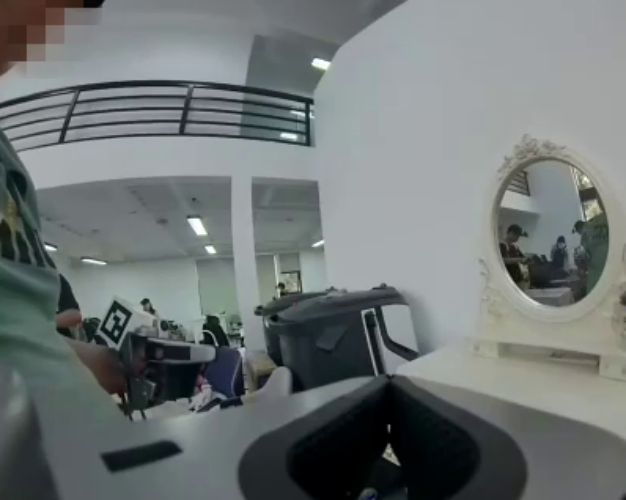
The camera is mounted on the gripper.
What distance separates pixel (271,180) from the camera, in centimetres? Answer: It's roughly 284.5 centimetres from the lens.
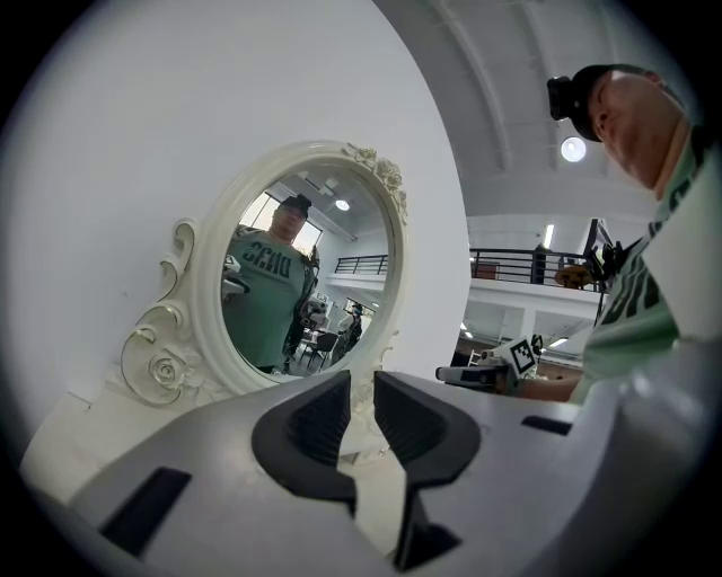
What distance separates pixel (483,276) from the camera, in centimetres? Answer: It's roughly 322.7 centimetres from the lens.
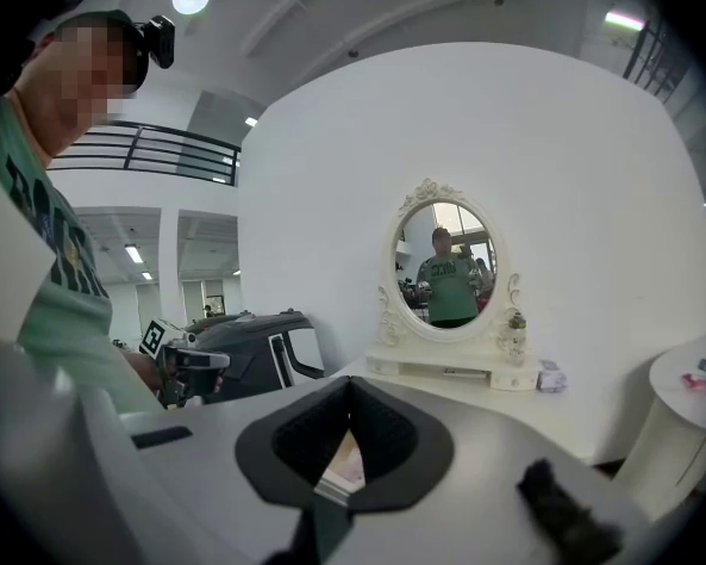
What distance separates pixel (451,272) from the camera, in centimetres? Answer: It's roughly 73.2 centimetres from the lens.
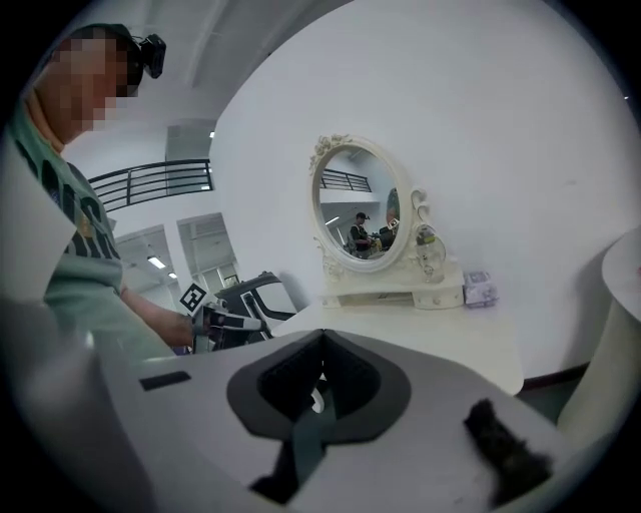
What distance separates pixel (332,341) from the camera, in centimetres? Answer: It's roughly 9.2 centimetres from the lens.
